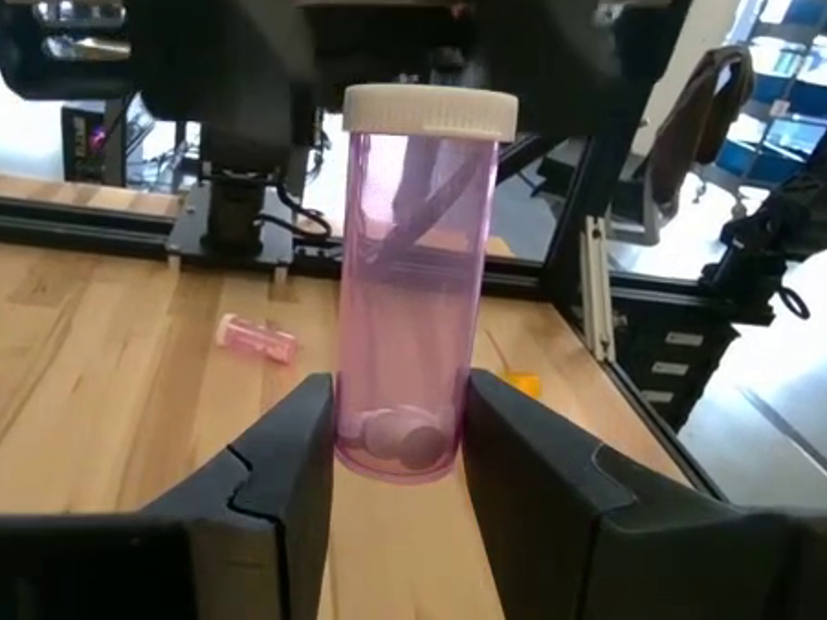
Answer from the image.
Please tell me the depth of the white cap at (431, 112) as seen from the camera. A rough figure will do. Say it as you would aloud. Eight centimetres
